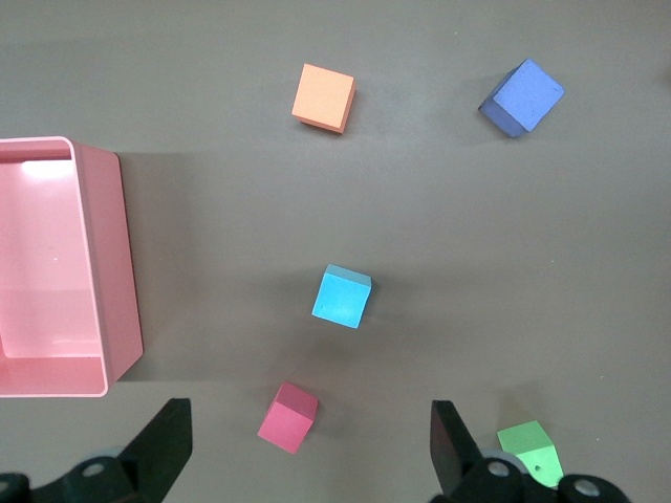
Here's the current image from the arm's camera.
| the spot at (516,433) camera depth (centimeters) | 58 |
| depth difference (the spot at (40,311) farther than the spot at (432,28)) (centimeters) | 8 |
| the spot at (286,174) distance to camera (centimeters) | 55 |
